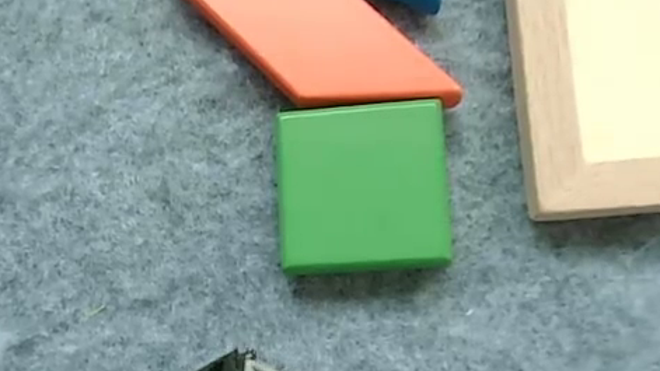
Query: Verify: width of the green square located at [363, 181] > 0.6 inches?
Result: Yes.
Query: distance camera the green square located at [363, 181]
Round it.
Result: Its depth is about 5 inches.
